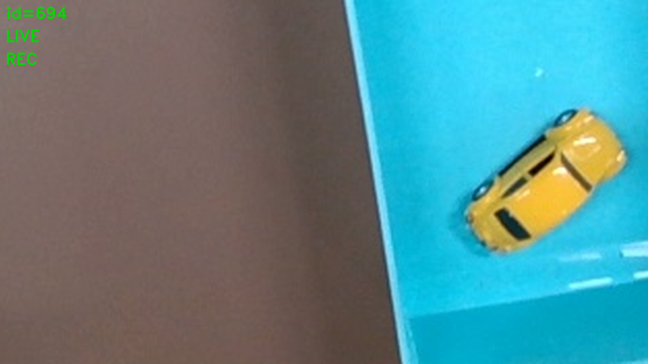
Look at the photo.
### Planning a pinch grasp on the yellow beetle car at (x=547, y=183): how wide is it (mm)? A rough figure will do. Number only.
49

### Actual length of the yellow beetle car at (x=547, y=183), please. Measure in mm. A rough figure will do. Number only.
107

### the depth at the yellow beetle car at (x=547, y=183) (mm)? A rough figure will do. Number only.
498

